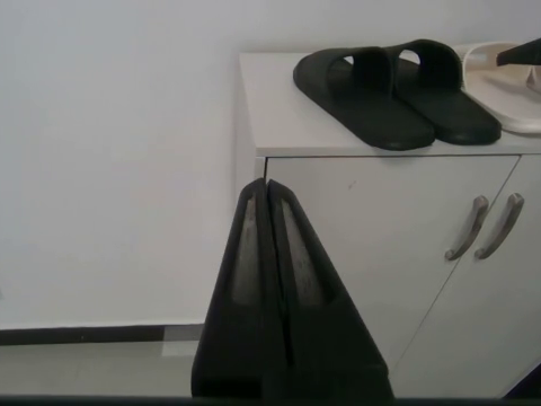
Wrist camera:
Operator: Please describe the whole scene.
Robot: A white cabinet with two closed doors and curved metal handles stands against a pale wall. A pair of dark slides and part of a light-coloured item sit on top of it. The dark jaws of a gripper reach up from the bottom of the view, and a dark strip runs along the base of the wall.
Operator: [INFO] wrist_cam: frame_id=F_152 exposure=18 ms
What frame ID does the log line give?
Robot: F_152
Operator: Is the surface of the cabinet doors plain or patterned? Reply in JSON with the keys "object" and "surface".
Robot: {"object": "cabinet doors", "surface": "plain"}
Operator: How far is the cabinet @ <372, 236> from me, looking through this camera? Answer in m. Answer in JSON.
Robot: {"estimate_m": 0.363}
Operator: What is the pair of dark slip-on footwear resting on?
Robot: The dark slides are resting on top of the white cabinet.
